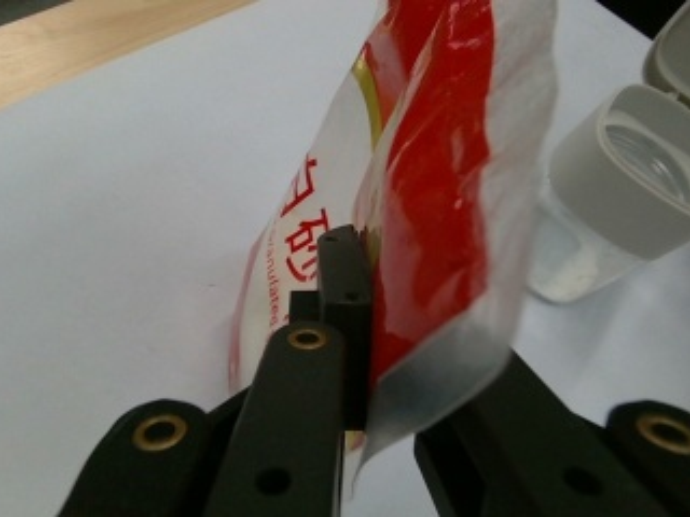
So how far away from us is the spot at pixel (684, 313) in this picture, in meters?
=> 0.33 m from the camera.
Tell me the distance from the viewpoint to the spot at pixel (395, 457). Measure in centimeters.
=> It's about 23 cm away.
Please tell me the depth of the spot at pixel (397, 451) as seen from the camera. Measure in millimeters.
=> 233 mm or so.
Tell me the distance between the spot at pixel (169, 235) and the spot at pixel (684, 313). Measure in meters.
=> Approximately 0.34 m.
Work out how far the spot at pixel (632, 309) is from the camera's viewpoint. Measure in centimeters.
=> The spot at pixel (632, 309) sits about 32 cm away.
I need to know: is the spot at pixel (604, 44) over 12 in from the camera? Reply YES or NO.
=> YES
